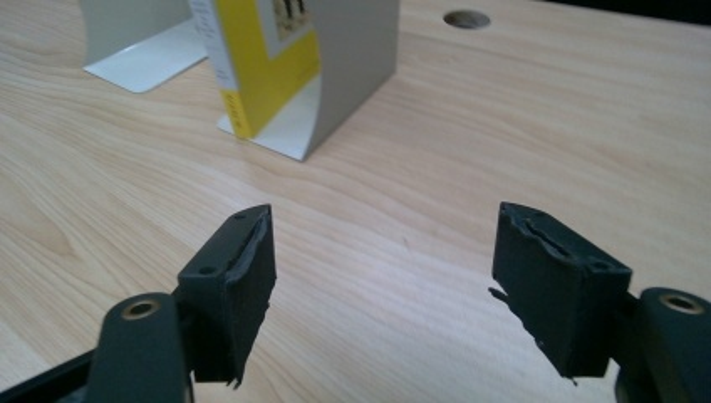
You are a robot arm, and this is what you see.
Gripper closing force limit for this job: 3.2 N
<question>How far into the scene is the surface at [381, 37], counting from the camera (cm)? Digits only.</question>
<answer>27.5</answer>
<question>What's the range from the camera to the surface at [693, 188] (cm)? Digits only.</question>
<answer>22.3</answer>
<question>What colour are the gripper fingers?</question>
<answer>Black</answer>
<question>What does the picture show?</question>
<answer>A robot gripper's two open fingers are over a light wood-grain table, with a yellow and white book standing by grey metal bookends.</answer>
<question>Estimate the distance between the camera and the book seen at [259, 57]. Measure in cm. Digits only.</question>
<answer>24.2</answer>
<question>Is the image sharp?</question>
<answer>No, slightly blurry</answer>
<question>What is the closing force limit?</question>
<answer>The closing force limit is 3.2 N.</answer>
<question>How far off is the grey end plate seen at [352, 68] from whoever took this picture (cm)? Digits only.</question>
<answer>25.4</answer>
